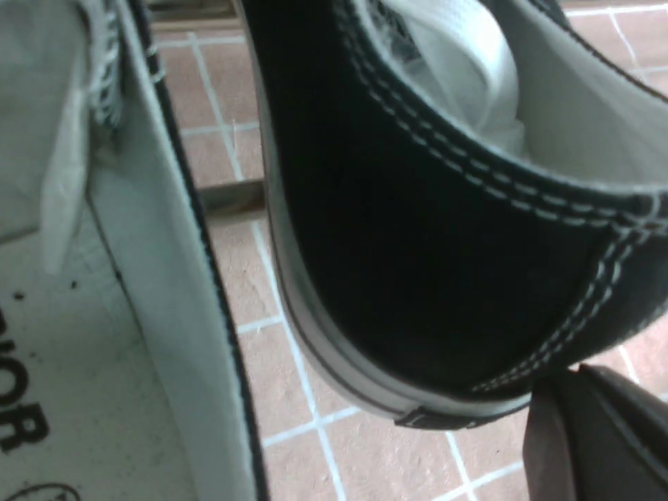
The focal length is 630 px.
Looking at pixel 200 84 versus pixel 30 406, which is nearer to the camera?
pixel 30 406

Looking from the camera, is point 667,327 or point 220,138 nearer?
point 220,138

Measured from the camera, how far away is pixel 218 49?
26.1 cm

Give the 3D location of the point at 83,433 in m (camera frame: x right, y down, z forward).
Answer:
(-0.044, 0.032, 0.109)

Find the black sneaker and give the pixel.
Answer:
(438, 277)

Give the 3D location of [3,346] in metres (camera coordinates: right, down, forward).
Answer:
(-0.058, 0.017, 0.111)

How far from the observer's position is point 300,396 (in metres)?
0.22

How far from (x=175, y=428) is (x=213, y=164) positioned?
0.484 feet

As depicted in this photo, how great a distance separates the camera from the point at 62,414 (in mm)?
110

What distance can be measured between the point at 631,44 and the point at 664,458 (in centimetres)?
33.7

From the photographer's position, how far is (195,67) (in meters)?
0.25

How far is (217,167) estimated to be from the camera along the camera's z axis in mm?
244

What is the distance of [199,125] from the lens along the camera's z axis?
0.807 feet

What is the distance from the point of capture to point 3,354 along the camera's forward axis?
0.362ft

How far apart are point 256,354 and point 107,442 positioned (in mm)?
115

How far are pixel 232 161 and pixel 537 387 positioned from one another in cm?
16.8

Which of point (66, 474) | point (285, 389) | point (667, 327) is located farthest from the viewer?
point (667, 327)

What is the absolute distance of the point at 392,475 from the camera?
225 millimetres
